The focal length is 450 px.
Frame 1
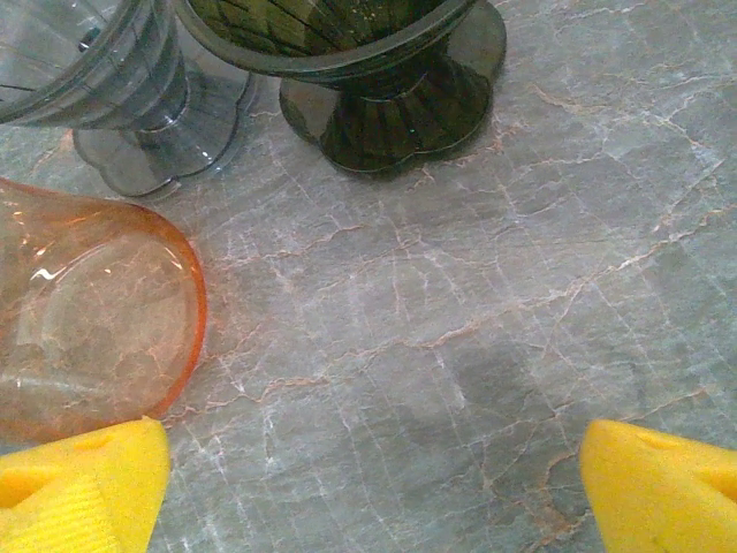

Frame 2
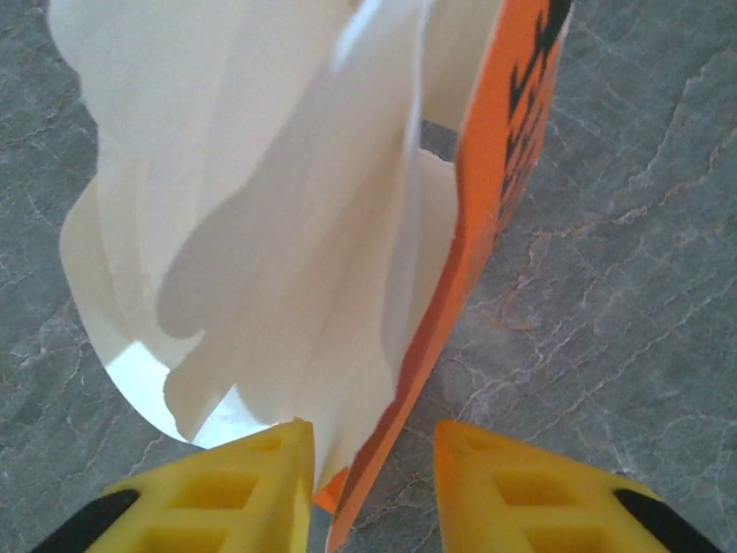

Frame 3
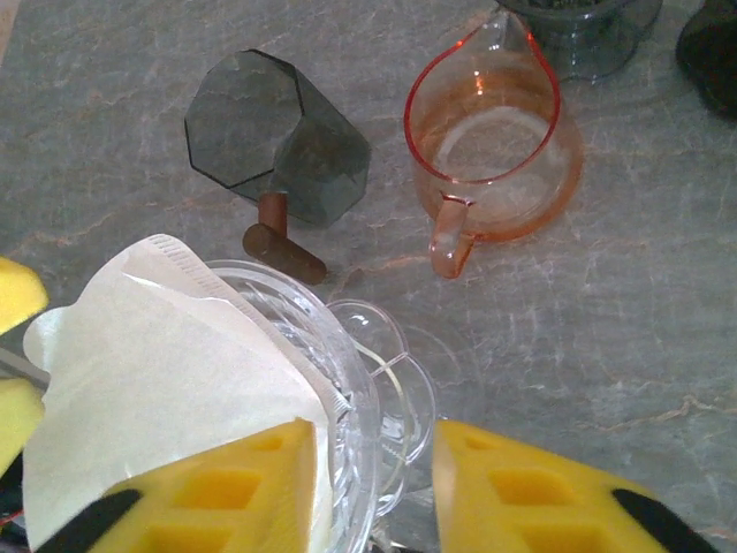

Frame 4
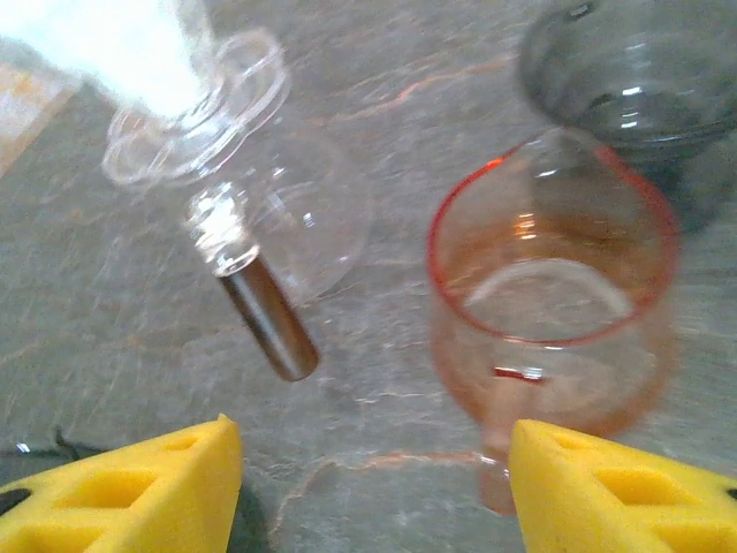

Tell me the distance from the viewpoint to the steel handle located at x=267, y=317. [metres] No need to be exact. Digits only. 0.19
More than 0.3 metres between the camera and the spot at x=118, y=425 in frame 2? no
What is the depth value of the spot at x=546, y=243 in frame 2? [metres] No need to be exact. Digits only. 0.17
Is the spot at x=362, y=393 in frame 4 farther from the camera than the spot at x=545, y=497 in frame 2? yes
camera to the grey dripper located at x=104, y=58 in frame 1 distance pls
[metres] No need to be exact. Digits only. 0.14
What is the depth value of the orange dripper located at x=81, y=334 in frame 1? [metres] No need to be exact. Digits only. 0.21
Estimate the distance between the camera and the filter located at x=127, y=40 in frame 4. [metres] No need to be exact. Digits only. 0.15
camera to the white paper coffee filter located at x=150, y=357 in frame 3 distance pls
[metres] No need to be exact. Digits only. 0.12
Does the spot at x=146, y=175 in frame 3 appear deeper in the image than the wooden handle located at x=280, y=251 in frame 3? yes
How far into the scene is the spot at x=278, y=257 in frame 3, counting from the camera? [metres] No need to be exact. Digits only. 0.26
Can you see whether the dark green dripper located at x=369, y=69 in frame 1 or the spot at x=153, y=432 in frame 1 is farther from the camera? dark green dripper located at x=369, y=69 in frame 1
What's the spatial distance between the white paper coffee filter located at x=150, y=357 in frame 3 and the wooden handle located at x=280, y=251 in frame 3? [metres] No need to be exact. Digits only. 0.14
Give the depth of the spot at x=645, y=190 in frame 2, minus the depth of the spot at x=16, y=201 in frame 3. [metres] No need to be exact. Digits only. -0.31
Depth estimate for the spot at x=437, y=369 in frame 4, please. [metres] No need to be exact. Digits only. 0.23
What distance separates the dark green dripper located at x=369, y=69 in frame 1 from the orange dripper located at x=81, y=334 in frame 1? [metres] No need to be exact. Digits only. 0.18
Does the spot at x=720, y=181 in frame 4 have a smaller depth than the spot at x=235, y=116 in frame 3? yes
